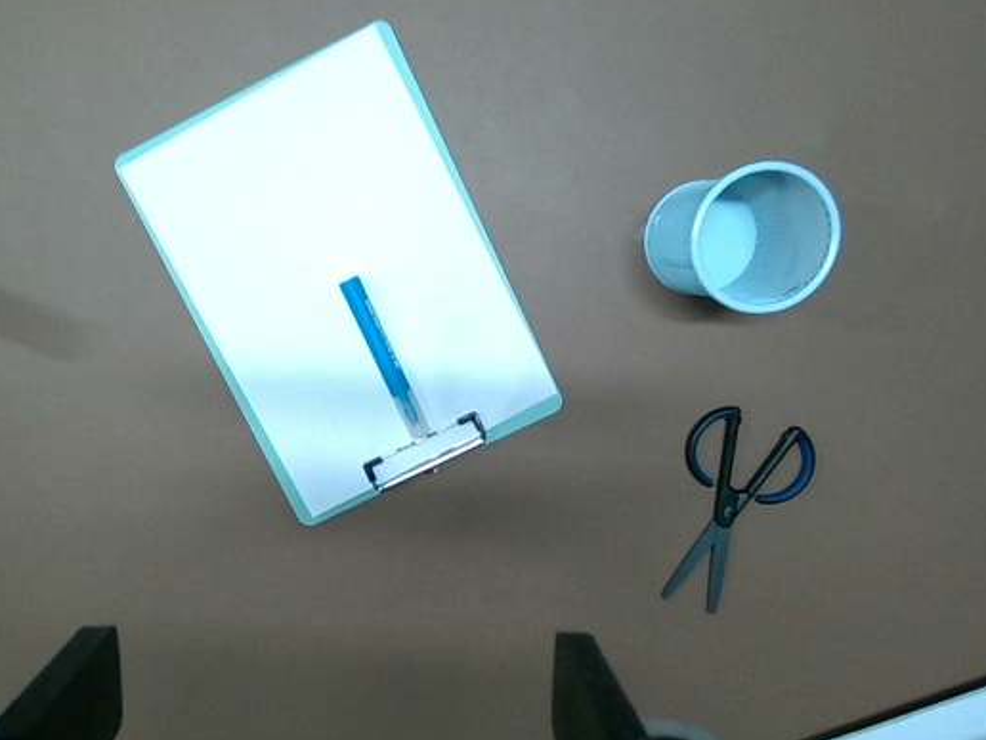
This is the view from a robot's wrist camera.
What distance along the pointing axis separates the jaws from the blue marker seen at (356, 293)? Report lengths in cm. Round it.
That'd be 39 cm.

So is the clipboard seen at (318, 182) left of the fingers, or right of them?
Going by the photo, left.

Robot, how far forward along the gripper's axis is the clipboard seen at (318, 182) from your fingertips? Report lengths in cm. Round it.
Around 39 cm to go.

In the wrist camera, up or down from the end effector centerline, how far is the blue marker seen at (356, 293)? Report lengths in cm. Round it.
8 cm up.

